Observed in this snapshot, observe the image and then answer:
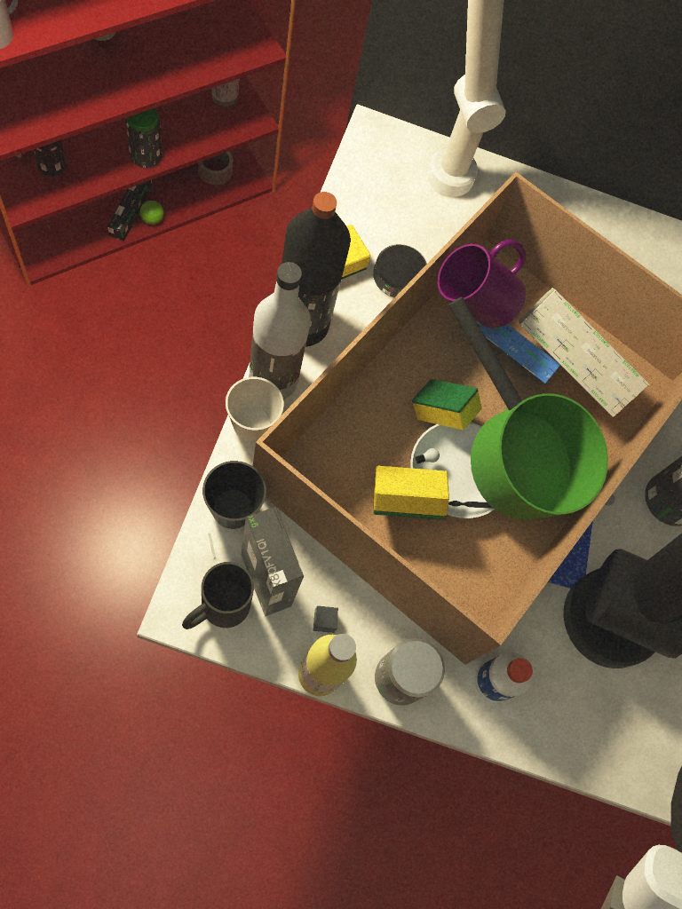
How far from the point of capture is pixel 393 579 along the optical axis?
1212 mm

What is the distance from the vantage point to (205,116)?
229.2 centimetres

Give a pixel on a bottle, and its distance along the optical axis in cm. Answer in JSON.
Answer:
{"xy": [328, 664], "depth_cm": 108.0}

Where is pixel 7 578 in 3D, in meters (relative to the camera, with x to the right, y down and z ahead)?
(-0.758, 0.281, 2.072)

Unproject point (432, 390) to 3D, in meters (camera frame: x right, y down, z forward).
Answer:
(0.137, -0.097, 1.372)

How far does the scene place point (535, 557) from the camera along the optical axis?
134.9cm

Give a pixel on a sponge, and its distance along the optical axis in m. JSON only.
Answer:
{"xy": [411, 493], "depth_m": 1.254}

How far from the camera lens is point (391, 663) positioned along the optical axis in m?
1.158

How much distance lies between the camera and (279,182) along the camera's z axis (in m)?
2.558

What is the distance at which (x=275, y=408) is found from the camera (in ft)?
4.375

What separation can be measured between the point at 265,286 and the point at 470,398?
4.013ft

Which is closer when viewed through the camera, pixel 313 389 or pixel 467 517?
pixel 313 389

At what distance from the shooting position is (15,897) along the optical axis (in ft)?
6.064

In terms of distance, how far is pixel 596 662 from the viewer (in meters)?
1.295

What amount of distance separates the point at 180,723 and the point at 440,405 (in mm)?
1070

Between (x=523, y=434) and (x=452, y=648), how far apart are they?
333 mm

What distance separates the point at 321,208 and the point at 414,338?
359mm

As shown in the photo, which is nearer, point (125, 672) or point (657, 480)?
point (657, 480)

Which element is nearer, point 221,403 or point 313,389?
point 313,389
